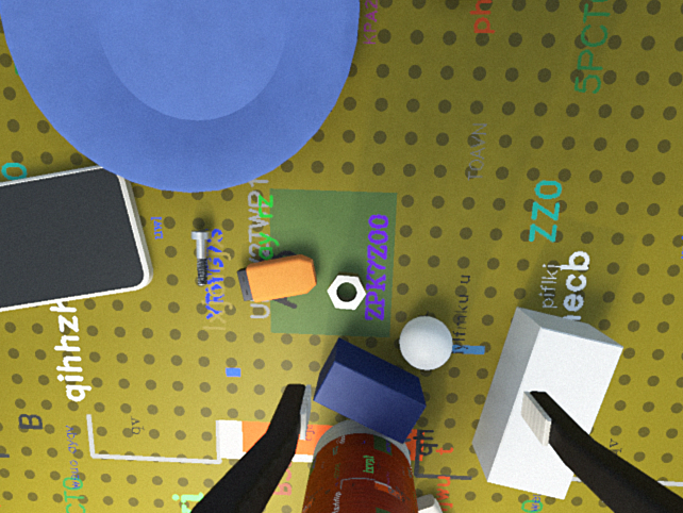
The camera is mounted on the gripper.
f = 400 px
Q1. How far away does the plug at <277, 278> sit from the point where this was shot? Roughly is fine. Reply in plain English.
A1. 23 centimeters from the camera.

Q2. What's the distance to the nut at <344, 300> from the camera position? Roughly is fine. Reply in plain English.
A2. Close to 23 centimeters.

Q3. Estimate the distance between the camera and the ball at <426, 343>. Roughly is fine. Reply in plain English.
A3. 21 centimeters or so.

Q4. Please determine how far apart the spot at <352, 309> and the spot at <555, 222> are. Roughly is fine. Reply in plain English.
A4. Close to 13 centimeters.

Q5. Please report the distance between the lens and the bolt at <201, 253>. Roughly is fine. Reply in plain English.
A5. Its depth is about 23 centimeters.

